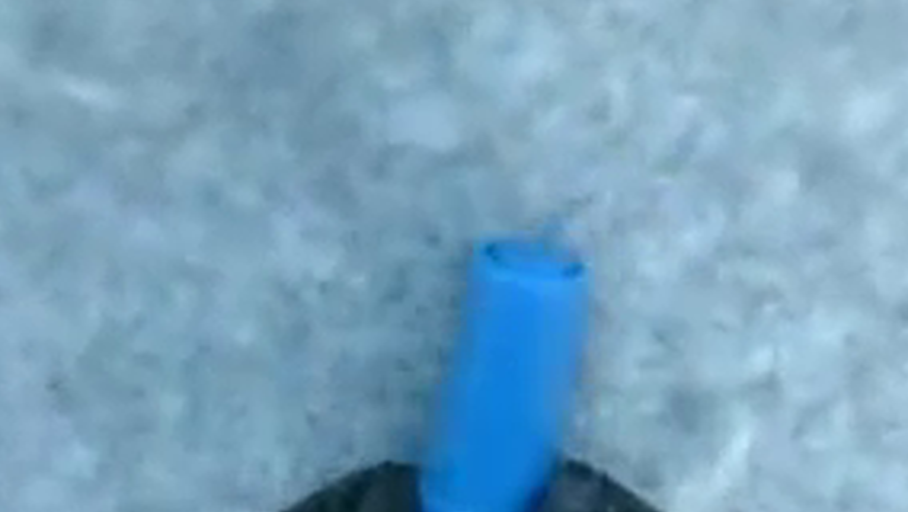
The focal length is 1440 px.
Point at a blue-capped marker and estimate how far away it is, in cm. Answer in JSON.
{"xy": [503, 376], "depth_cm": 11.0}
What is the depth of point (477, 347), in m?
0.11
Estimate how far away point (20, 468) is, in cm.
11.8
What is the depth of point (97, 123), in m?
0.11
